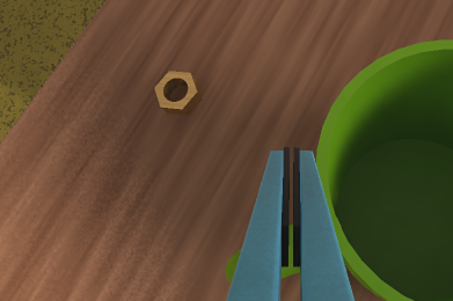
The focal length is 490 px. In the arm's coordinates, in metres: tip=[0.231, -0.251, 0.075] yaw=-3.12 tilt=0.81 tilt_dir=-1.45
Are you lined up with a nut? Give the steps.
Nut: pixel (173, 83)
Where the gripper would land if lowered vertically: (320, 221)
Error right in the image ~ -0.073 m
Error up in the image ~ 0.067 m
Image right, in the arm's axes = (cos(yaw), sin(yaw)) = (cos(-3.12), sin(-3.12)) = (-1.000, -0.022)
Image up, in the arm's axes = (-sin(yaw), cos(yaw)) = (0.022, -1.000)
Move = error right * image right + error up * image up = -0.073 * (-1.000, -0.022) + 0.067 * (0.022, -1.000) = (0.074, -0.065) m
Target = tip + move = (0.231, -0.251) + (0.074, -0.065) = (0.305, -0.316) m
Length of the move = sqrt(0.074**2 + (-0.065)**2) = 0.098 m
Lined up (within 0.02 m)? 0.098 >= 0.02, so no
